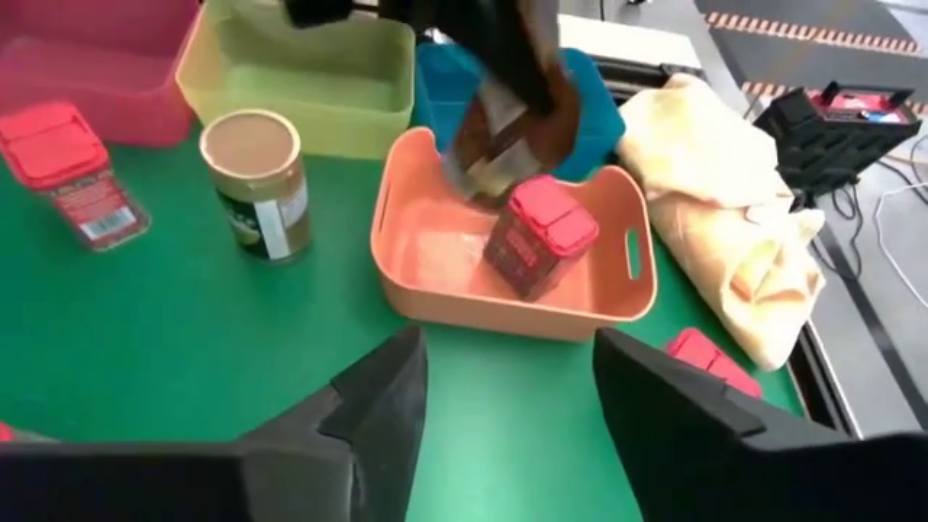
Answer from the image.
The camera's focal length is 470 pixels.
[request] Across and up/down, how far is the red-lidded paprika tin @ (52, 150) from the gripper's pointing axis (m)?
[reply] 0.276 m left / 0.021 m up
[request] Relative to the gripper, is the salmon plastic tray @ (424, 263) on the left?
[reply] Yes
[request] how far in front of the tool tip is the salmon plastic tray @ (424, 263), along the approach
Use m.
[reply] Approx. 0.278 m
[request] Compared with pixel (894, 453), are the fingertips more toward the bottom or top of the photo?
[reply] Top
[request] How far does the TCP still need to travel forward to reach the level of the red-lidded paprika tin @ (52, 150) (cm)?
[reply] Approx. 20.2 cm
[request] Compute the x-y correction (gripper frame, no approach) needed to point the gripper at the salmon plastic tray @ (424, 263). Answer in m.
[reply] 0.052 m left / 0.084 m down
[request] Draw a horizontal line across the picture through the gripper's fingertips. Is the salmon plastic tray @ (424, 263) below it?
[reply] No
